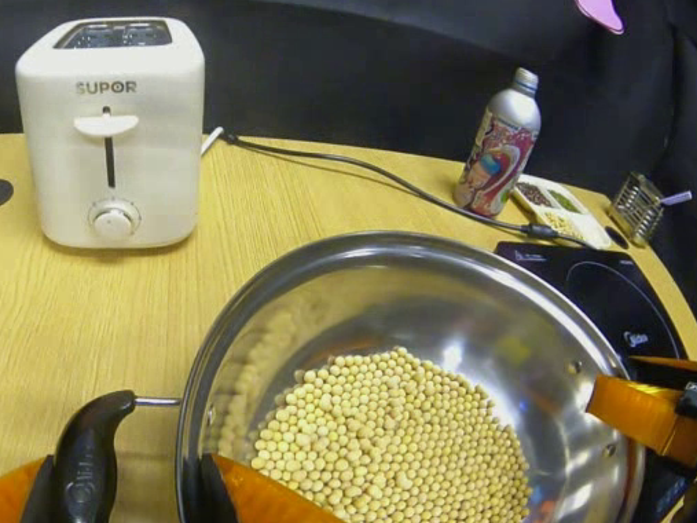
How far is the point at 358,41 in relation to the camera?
586 millimetres

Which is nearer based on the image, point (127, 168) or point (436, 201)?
point (127, 168)

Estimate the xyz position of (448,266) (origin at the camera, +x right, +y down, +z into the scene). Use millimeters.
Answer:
(59, 3, 249)

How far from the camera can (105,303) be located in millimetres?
244

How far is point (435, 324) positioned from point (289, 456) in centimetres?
12.3

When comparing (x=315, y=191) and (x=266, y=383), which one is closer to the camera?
(x=266, y=383)

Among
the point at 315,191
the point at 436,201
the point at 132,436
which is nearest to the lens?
the point at 132,436

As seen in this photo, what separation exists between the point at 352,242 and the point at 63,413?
0.181 meters

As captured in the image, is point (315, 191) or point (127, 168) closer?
point (127, 168)

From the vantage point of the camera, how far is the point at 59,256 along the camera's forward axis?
258 mm

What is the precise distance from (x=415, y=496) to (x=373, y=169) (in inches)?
14.27

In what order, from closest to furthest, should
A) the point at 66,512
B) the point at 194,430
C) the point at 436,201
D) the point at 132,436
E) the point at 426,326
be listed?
the point at 66,512
the point at 194,430
the point at 132,436
the point at 426,326
the point at 436,201

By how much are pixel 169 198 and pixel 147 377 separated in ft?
0.433

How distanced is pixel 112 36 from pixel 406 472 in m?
0.379

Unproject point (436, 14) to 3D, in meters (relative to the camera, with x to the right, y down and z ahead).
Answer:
(0.194, -0.425, 0.599)

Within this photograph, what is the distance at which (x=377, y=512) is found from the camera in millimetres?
187

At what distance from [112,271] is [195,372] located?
16.8cm

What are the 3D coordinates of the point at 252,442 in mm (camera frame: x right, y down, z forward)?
(-39, 97, 190)

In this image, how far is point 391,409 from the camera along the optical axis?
236 millimetres

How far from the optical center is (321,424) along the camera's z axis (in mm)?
213

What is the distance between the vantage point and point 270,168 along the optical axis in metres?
0.436

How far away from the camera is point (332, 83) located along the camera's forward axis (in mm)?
614

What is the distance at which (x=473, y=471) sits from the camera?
0.740 ft
